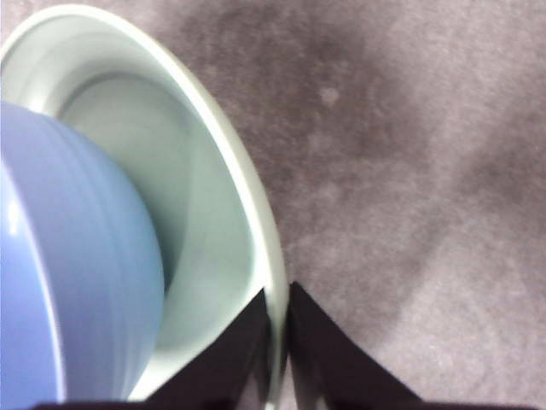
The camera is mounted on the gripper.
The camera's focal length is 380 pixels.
lens-to-bowl located at (69,257) distance ... 0.099 metres.
which farther the surface at (20,128) vs the surface at (37,366) ... The surface at (37,366).
the surface at (241,16) camera range ... 0.183 metres.
